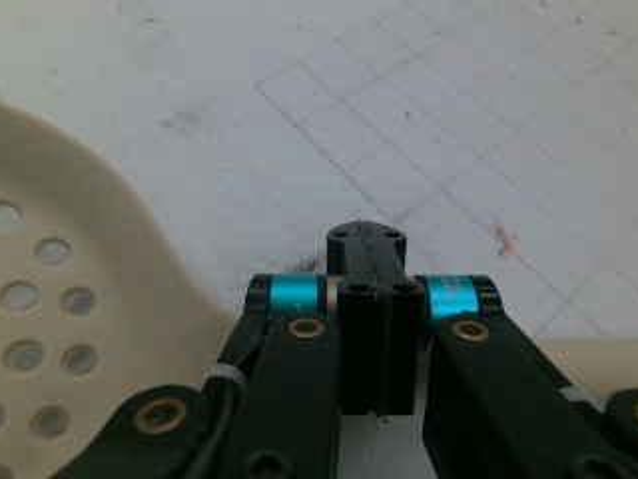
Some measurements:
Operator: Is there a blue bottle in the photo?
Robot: No, there is no blue bottle in the photo.
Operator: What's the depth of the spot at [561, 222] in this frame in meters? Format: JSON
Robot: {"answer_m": 0.132}
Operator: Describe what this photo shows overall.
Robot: A black robot gripper with bright teal parts reaches over a white surface that has a faint grid drawn on it and a few dark smudges. A smooth beige piece with round holes in it is on the left, and there is a small orange-red mark on the grid to the right.
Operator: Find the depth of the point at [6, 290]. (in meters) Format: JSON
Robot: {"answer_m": 0.098}
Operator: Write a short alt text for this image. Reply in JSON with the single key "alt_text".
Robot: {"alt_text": "A black and teal robot gripper above a white surface with a faint grid, with a beige piece full of round holes at the left"}
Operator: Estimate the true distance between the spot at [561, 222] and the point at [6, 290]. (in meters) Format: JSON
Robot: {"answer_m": 0.150}
